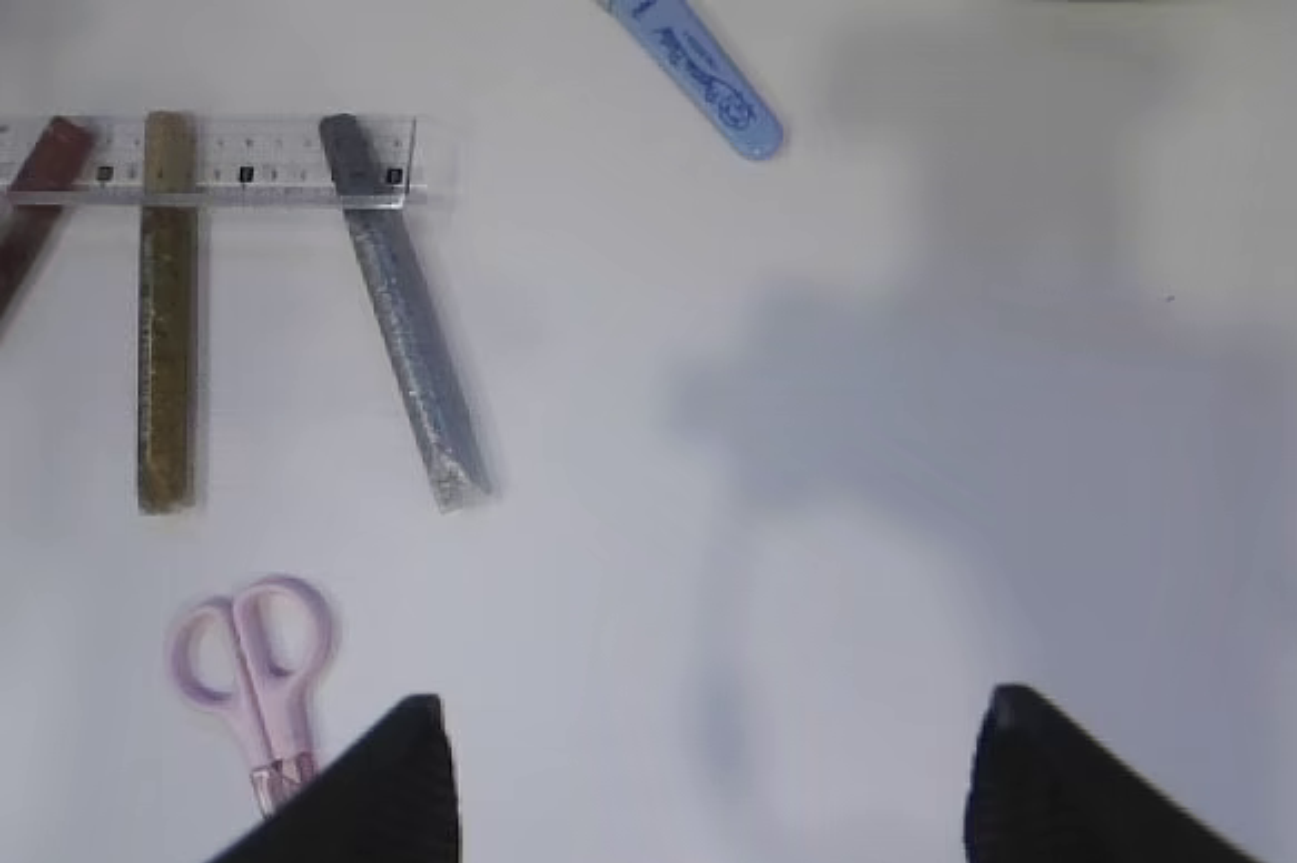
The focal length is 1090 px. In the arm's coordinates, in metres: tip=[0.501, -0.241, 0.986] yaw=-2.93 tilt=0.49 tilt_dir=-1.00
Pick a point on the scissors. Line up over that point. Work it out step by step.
Scissors: at (263, 706)
Where the gripper would land: (820, 598)
Error right in the image ~ -0.172 m
Error up in the image ~ -0.034 m
Image right, in the arm's axes = (cos(yaw), sin(yaw)) = (cos(-2.93), sin(-2.93)) = (-0.978, -0.210)
Image up, in the arm's axes = (-sin(yaw), cos(yaw)) = (0.210, -0.978)
Move = error right * image right + error up * image up = -0.172 * (-0.978, -0.210) + (-0.034) * (0.210, -0.978) = (0.161, 0.069) m
Goal = tip + move = (0.501, -0.241) + (0.161, 0.069) = (0.662, -0.172) m
Distance to move = sqrt(0.161**2 + 0.069**2) = 0.175 m
Lined up already (within 0.02 m)? 0.175 >= 0.02, so no
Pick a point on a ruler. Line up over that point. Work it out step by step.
Ruler: at (254, 161)
Where the gripper would land: (820, 598)
Error right in the image ~ -0.182 m
Error up in the image ~ 0.139 m
Image right, in the arm's axes = (cos(yaw), sin(yaw)) = (cos(-2.93), sin(-2.93)) = (-0.978, -0.210)
Image up, in the arm's axes = (-sin(yaw), cos(yaw)) = (0.210, -0.978)
Move = error right * image right + error up * image up = -0.182 * (-0.978, -0.210) + 0.139 * (0.210, -0.978) = (0.207, -0.098) m
Goal = tip + move = (0.501, -0.241) + (0.207, -0.098) = (0.708, -0.339) m
Distance to move = sqrt(0.207**2 + (-0.098)**2) = 0.229 m
Lined up already (within 0.02 m)? 0.229 >= 0.02, so no
